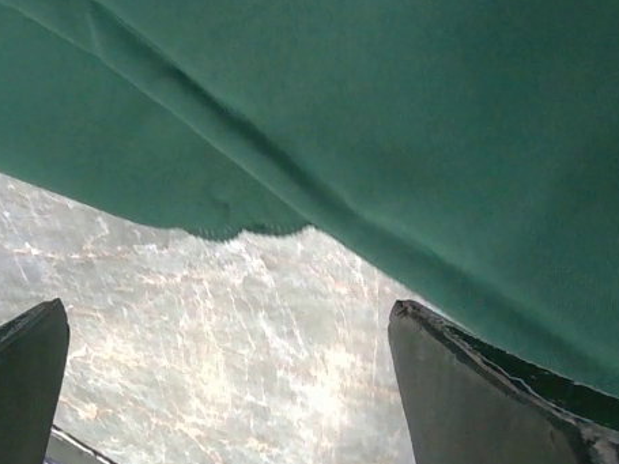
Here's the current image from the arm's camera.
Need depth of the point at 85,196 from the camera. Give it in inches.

13.4 in.

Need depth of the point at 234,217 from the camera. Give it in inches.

12.1 in.

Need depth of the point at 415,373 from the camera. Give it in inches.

5.3 in.

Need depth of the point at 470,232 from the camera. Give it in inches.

9.9 in.

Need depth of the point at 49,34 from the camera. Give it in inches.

12.2 in.

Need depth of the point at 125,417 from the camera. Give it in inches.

18.0 in.

